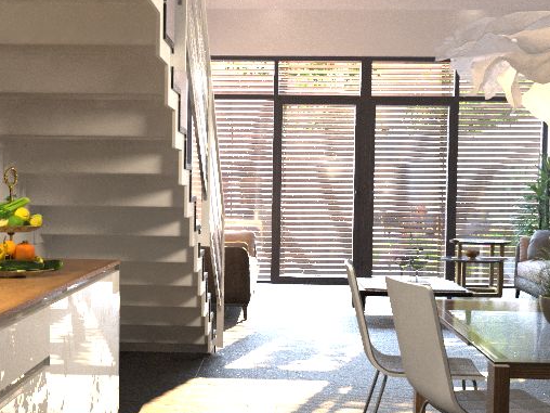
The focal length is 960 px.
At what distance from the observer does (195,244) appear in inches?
215

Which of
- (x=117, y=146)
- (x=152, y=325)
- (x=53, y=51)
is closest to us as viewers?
(x=53, y=51)

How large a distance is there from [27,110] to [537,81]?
231 centimetres

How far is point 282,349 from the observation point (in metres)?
7.36

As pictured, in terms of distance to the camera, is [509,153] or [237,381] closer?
[237,381]

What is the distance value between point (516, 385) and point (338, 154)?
21.3ft

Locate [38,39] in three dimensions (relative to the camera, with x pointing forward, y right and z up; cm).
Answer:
(386, -96, 68)

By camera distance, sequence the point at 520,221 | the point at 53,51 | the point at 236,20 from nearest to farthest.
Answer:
the point at 53,51
the point at 520,221
the point at 236,20

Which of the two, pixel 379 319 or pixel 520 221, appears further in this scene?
pixel 520 221

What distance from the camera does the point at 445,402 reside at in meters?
3.37

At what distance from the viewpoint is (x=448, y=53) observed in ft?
12.4

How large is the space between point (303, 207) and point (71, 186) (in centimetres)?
749

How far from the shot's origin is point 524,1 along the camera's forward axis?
37.1ft

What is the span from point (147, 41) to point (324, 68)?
28.4ft

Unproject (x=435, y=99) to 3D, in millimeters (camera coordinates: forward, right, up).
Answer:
(12292, 2028, 1353)

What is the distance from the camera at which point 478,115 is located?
1236cm

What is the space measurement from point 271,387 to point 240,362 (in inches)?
33.3

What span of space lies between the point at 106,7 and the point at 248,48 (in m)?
8.43

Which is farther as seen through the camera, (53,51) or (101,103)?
(101,103)

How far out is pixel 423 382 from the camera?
3.50 meters

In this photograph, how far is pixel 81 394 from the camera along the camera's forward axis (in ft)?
12.2

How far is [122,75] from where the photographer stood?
164 inches

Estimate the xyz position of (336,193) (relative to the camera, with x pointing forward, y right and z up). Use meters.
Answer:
(12.40, 0.78, 0.16)
